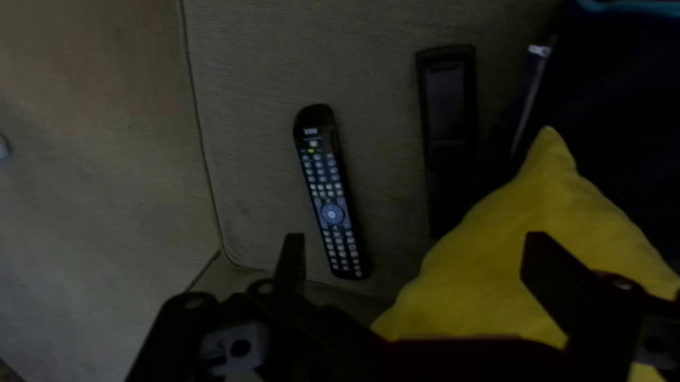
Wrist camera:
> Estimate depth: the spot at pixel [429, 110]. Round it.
37 cm
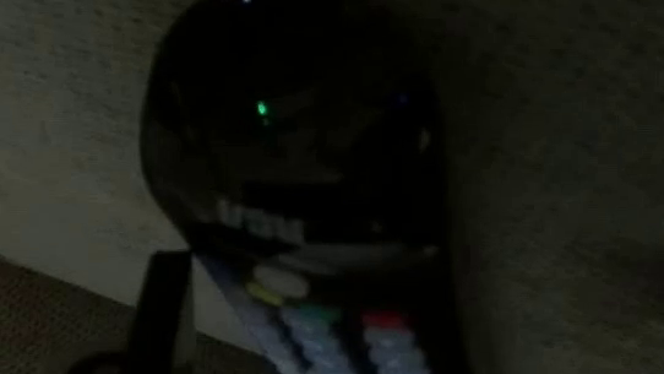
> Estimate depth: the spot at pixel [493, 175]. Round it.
15 cm
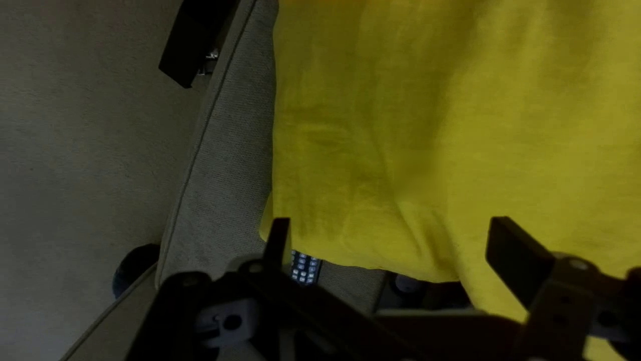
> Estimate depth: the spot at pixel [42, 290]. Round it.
123 cm
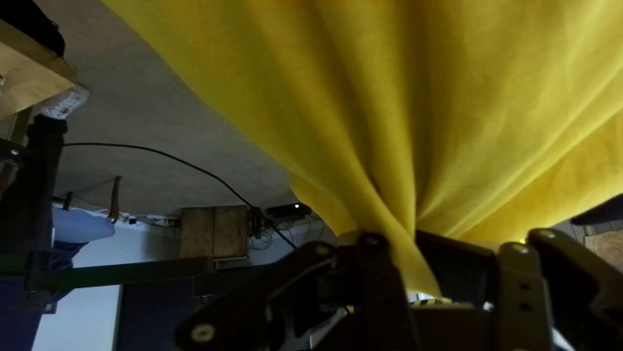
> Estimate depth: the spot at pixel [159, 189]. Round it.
268 cm
